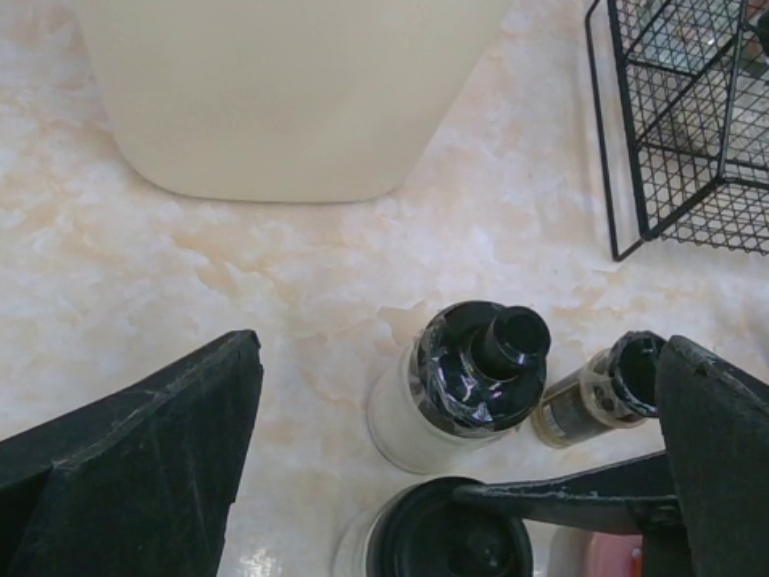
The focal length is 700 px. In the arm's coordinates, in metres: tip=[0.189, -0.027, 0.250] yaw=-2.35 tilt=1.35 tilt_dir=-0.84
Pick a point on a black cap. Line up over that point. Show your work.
Black cap: pixel (474, 384)
Going straight down, the gripper lands at: (312, 505)
Error right in the image ≈ 0.048 m
Error up in the image ≈ 0.035 m
Image right, in the arm's axes = (cos(yaw), sin(yaw)) = (cos(-2.35), sin(-2.35)) = (-0.703, -0.711)
Image up, in the arm's axes = (-sin(yaw), cos(yaw)) = (0.711, -0.703)
Move = error right × image right + error up × image up = 0.048 × (-0.703, -0.711) + 0.035 × (0.711, -0.703) = (-0.009, -0.059) m
Goal = tip + move = (0.189, -0.027) + (-0.009, -0.059) = (0.180, -0.086) m
Distance to move = √((-0.009)² + (-0.059)²) = 0.060 m
Lined up already (within 0.02 m)? 0.060 ≥ 0.02, so no
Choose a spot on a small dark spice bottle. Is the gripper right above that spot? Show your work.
Small dark spice bottle: pixel (603, 389)
Going straight down, the gripper lands at: (312, 505)
Error right in the image ≈ 0.121 m
Error up in the image ≈ 0.047 m
Image right, in the arm's axes = (cos(yaw), sin(yaw)) = (cos(-2.35), sin(-2.35)) = (-0.703, -0.711)
Image up, in the arm's axes = (-sin(yaw), cos(yaw)) = (0.711, -0.703)
Move = error right × image right + error up × image up = 0.121 × (-0.703, -0.711) + 0.047 × (0.711, -0.703) = (-0.052, -0.119) m
Goal = tip + move = (0.189, -0.027) + (-0.052, -0.119) = (0.137, -0.146) m
Distance to move = √((-0.052)² + (-0.119)²) = 0.130 m
Lined up (within 0.02 m)? 0.130 ≥ 0.02, so no
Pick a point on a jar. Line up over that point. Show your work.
Jar: pixel (450, 571)
Going straight down, the gripper lands at: (312, 505)
Error right in the image ≈ 0.039 m
Error up in the image ≈ -0.036 m
Image right, in the arm's axes = (cos(yaw), sin(yaw)) = (cos(-2.35), sin(-2.35)) = (-0.703, -0.711)
Image up, in the arm's axes = (-sin(yaw), cos(yaw)) = (0.711, -0.703)
Move = error right × image right + error up × image up = 0.039 × (-0.703, -0.711) + (-0.036) × (0.711, -0.703) = (-0.053, -0.002) m
Goal = tip + move = (0.189, -0.027) + (-0.053, -0.002) = (0.136, -0.029) m
Distance to move = √((-0.053)² + (-0.002)²) = 0.053 m
Lined up already (within 0.02 m)? 0.053 ≥ 0.02, so no
